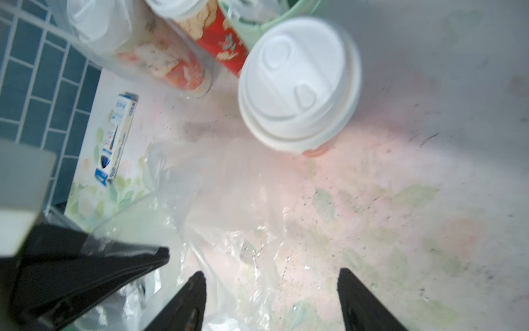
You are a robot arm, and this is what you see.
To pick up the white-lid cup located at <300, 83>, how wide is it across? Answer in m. approximately 0.085 m
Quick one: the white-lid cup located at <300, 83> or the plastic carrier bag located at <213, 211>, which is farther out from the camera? the plastic carrier bag
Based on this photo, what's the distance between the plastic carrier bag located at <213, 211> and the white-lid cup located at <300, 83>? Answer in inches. approximately 11.2 in
